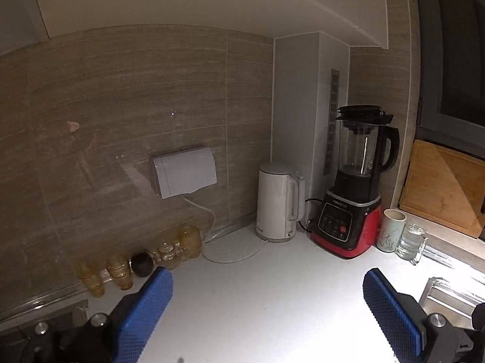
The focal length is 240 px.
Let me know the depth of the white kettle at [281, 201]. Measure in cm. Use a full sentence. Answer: From where the picture was taken, the white kettle at [281, 201] is about 76.3 cm away.
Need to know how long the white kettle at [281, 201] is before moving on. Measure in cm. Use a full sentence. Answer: Based on the photo, the length of the white kettle at [281, 201] is estimated at 26.5 cm.
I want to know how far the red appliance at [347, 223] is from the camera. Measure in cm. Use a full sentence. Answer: The red appliance at [347, 223] appears at a camera distance of 71.3 cm.
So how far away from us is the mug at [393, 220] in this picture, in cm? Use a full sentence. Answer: From the lens, the mug at [393, 220] is about 70.4 cm away.
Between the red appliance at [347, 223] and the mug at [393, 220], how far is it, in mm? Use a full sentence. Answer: As the crow flies, the mug at [393, 220] to the red appliance at [347, 223] is 170 mm.
